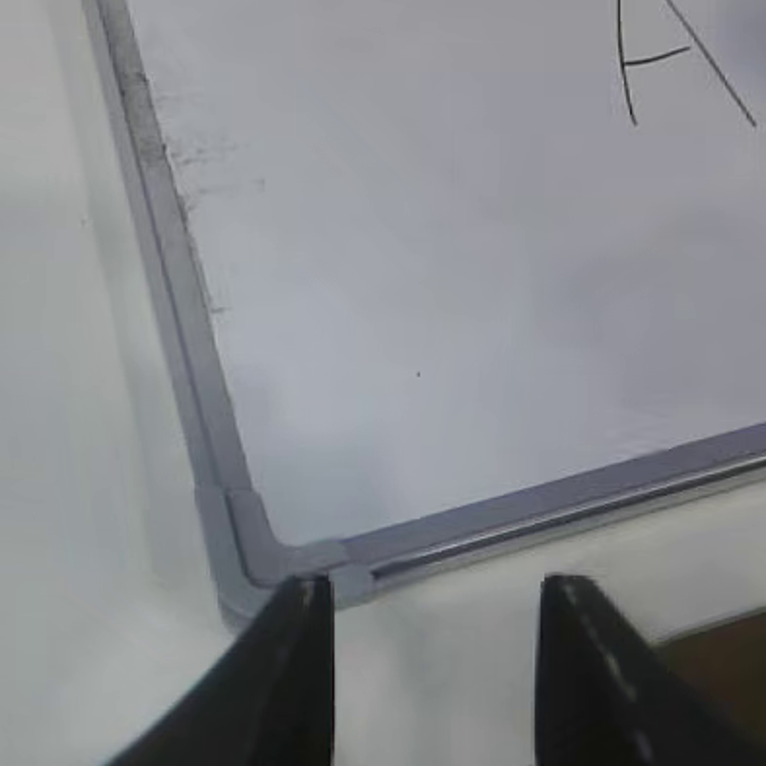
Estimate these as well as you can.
Relative to where the hand is now, is the blackboard @ [576, 512] left or right?
A: right
B: left
-> A
How far ahead of the fingertips, in the direction they point, is the blackboard @ [576, 512]?
A: 72 millimetres
B: 193 millimetres
C: 316 millimetres
D: 118 millimetres
-> B
